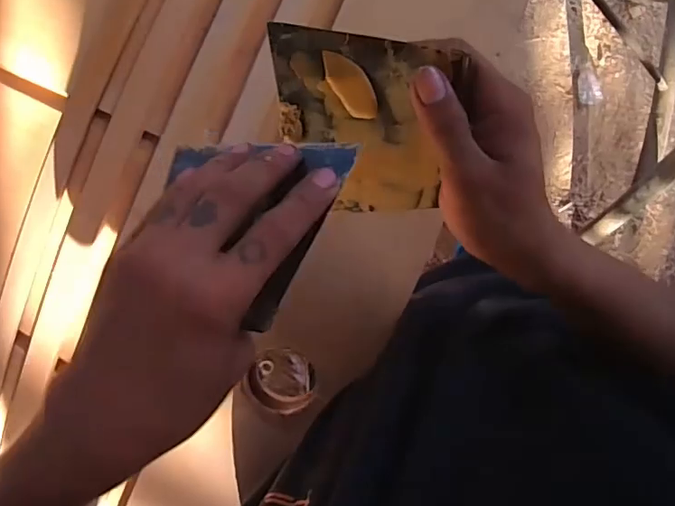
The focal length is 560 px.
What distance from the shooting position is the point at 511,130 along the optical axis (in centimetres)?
24.0

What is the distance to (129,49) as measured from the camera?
0.42 metres

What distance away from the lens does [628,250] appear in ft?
4.05

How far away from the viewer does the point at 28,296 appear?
442mm

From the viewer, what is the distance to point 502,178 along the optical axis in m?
0.24

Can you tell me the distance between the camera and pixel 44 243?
43.5cm

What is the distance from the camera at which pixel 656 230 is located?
1.25 metres

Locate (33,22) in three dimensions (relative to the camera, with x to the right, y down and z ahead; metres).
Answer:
(-0.279, -0.208, 0.425)

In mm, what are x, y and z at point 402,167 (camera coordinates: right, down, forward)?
(34, -44, 286)

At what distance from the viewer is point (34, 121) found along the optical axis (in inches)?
17.05

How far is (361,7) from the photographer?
1.293ft
